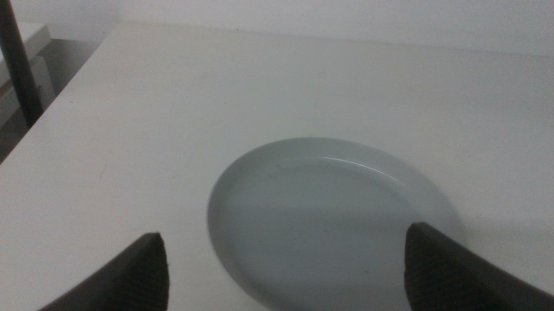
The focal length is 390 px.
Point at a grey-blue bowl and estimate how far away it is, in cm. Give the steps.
Location: (333, 215)
Opposite edges: (208, 224), (461, 224)
Size in the image = 461 - 208 = 253 px
True size ≈ 18.2 cm
Distance from the camera = focal length × true size / size in the image = 390 × 18.2 / 253 = 28.1 cm
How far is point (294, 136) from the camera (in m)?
0.386
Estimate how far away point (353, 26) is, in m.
0.588
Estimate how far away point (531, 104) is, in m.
0.477
